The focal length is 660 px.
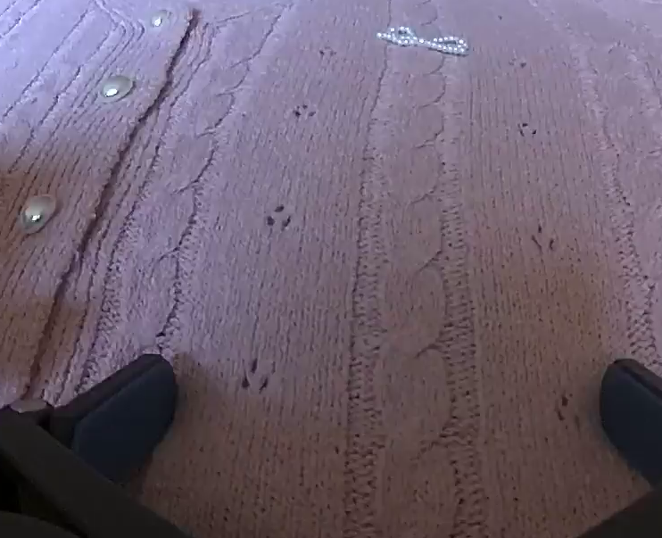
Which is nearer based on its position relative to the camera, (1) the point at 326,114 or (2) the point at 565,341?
(2) the point at 565,341

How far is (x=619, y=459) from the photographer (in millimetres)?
124

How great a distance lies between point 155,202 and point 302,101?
2.65 inches

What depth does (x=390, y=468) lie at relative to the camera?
129mm

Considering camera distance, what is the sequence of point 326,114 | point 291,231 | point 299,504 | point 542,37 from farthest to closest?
point 542,37, point 326,114, point 291,231, point 299,504

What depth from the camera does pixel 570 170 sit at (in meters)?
0.192

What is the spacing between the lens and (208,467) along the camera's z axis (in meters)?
0.131

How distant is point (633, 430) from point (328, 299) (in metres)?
0.078

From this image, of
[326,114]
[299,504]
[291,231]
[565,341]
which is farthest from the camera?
[326,114]

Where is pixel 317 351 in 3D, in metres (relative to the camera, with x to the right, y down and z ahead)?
(-0.003, 0.019, 0.151)

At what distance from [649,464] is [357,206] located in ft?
0.357

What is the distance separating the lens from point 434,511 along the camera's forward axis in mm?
121

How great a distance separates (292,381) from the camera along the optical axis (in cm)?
14.6

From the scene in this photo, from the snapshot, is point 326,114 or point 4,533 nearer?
point 4,533

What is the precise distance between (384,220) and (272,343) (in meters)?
0.050

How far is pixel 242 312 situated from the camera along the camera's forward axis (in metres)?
0.160

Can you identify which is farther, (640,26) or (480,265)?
(640,26)

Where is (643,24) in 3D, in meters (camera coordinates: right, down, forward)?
(0.143, -0.111, 0.266)

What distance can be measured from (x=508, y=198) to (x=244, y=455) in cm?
10.4

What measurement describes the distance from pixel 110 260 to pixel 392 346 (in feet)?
0.268

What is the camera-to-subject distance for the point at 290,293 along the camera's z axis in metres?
0.164

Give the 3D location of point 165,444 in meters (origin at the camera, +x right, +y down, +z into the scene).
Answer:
(-0.036, 0.038, 0.136)

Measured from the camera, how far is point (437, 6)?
0.929ft
